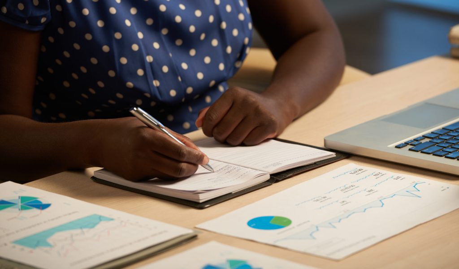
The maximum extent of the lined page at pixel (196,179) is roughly 206 millimeters.
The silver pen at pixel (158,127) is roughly 9 millimeters across.
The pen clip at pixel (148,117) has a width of 5 millimeters.
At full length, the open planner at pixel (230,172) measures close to 302 millimeters.
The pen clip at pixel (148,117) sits 1145 millimeters from the camera.
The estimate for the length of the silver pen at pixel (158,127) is 123 millimeters.
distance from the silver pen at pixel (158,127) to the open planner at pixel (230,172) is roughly 102 millimeters
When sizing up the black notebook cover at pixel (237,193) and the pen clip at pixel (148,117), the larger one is the black notebook cover.
